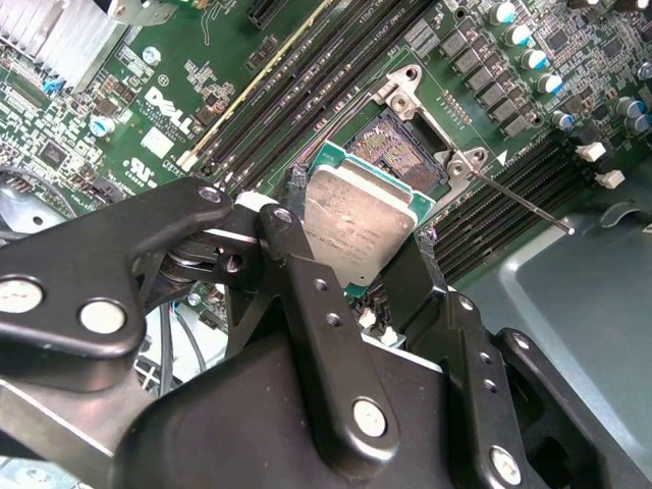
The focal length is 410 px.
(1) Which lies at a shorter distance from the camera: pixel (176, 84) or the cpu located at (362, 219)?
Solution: cpu located at (362, 219)
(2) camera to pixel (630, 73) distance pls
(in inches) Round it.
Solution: 8
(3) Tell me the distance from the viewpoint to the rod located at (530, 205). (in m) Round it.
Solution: 0.22
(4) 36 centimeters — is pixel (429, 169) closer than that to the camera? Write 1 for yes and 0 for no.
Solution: 1
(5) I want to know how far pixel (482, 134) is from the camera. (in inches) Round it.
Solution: 8
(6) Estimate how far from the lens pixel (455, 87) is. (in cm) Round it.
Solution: 19
